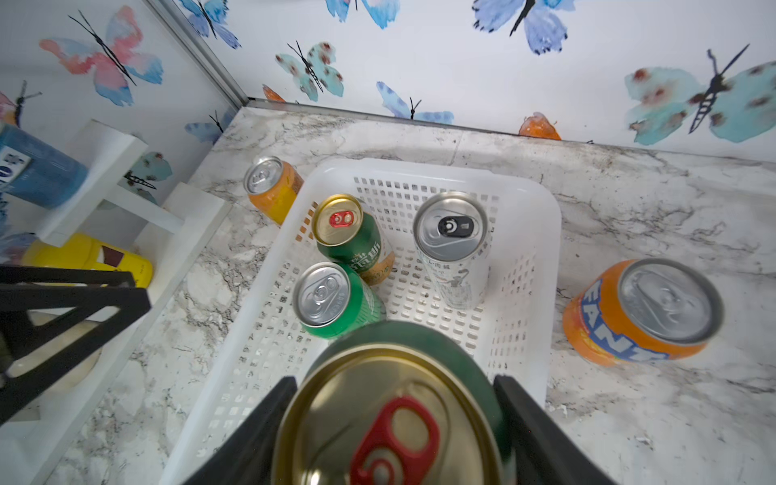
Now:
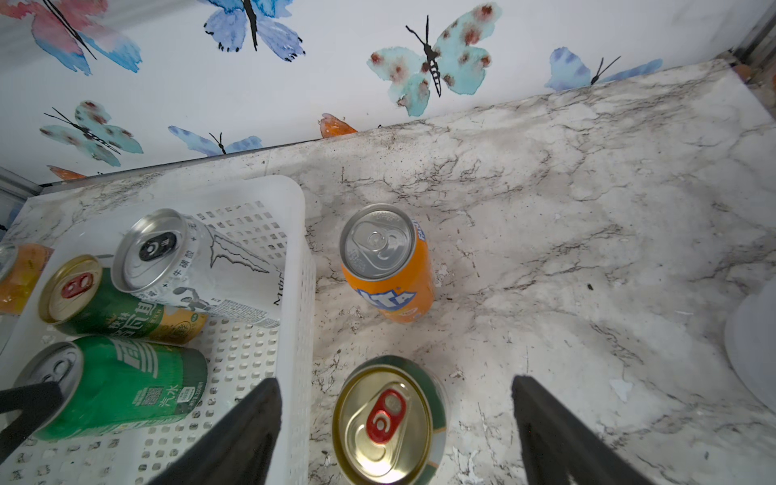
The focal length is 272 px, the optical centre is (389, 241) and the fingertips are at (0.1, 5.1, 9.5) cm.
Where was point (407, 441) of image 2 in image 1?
out of view
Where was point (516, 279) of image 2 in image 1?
[747, 378]
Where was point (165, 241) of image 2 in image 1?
[465, 225]
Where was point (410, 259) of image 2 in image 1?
[707, 338]
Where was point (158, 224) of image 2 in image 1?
[454, 204]
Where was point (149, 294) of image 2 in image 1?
[445, 265]
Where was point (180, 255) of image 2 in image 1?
[479, 244]
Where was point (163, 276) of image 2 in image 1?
[466, 258]
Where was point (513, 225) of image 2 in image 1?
[757, 316]
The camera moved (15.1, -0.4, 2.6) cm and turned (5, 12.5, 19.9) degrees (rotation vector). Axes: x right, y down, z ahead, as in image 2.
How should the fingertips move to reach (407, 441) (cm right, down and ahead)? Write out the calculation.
In image 1: out of view, so can't triangulate
Depth ≈ 13.6 cm
Right of the camera ≈ 0.9 cm
Down from the camera ≈ 9.4 cm
From the fingertips = (right, down, depth) − fingertips = (0.9, 9.4, 13.6) − (0.1, 5.1, 9.5) = (0.8, 4.3, 4.1) cm
Is that point where the fingertips would close? no
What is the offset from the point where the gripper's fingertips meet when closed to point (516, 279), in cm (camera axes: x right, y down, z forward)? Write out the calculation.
In image 1: (747, 378)
Lens distortion: small
Without the rotation = (747, 378) rotated by (-5, -12.5, -19.9) degrees = (647, 276)
Parallax in x = 647 − 516 = 131 px
Pixels from centre = 647 − 389 = 258 px
Depth = (focal length × move right − pixels from centre × move ahead) ÷ parallax = (272 × 15.1 − 258 × 2.6) ÷ 131 = (4107.2 − 670.8) ÷ 131 = 3436.4 ÷ 131 = 26.2 cm
Right of the camera ≈ 12.3 cm
Down from the camera ≈ 3.5 cm
From the fingertips = (right, down, depth) − fingertips = (12.3, 3.5, 26.2) − (0.1, 5.1, 9.5) = (12.2, -1.6, 16.7) cm
Is that point where the fingertips would close? no
